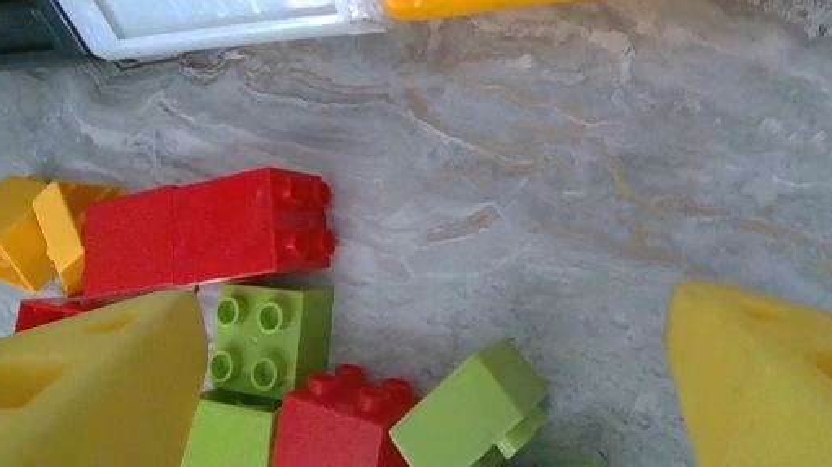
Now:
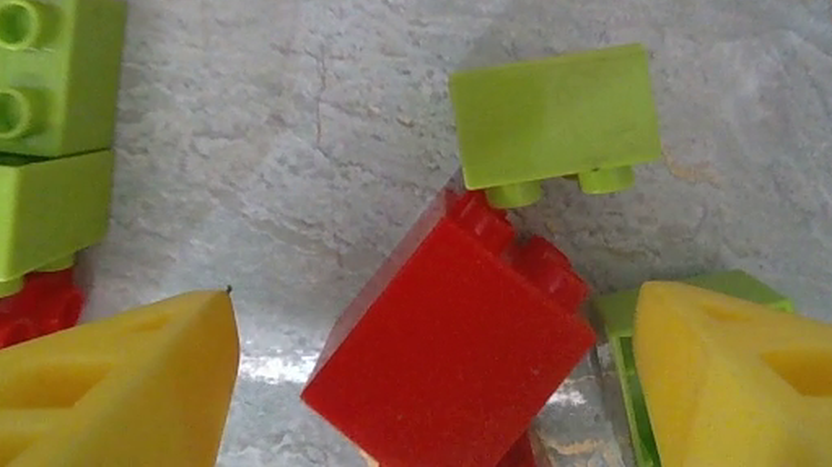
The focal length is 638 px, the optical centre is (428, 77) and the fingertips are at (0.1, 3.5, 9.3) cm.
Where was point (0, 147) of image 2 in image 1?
[262, 393]
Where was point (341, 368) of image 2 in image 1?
out of view
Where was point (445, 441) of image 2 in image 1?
out of view
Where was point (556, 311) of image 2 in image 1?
out of view
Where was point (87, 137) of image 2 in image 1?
[308, 385]
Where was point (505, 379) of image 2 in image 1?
out of view
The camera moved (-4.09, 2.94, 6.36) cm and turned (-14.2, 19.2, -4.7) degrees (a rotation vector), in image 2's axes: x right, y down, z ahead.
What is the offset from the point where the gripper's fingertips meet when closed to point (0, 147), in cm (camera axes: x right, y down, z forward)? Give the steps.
Match in image 1: (262, 393)
Lens distortion: small
With the camera's turn undone = (262, 393) rotated by (14.2, -19.2, 4.7) degrees = (7, 223)
Shift in y = 223 - 147 = 76 px
Pixels from centre = 223 - 77 = 146 px
Depth = (focal length * move down - pixels from centre * move ahead) / shift = (638 * 2.94 - 146 * 6.36) / 76 = (1875.72 - 928.56) / 76 = 947.16 / 76 = 12.5 cm
Right of the camera = (x - centre x) * depth / focal length = (0 - 428) * 12.5 / 638 = -8.4 cm
Down from the camera = (y - centre y) * depth / focal length = (147 - 77) * 12.5 / 638 = 1.4 cm
Offset = (right, down, depth) - fingertips = (-8.4, 1.4, 12.5) - (0.1, 3.5, 9.3) = (-8.5, -2.1, 3.2) cm
Between the fingers? no
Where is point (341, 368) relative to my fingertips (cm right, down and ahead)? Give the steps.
Match in image 1: out of view, so can't triangulate
Estimated depth ≈ 10.2 cm
Right of the camera = (x - centre x) * depth / focal length = (341 - 428) * 10.2 / 638 = -1.4 cm
Down from the camera = (y - centre y) * depth / focal length = (368 - 77) * 10.2 / 638 = 4.7 cm
Offset = (right, down, depth) - fingertips = (-1.4, 4.7, 10.2) - (0.1, 3.5, 9.3) = (-1.5, 1.2, 0.9) cm
Between the fingers? maybe
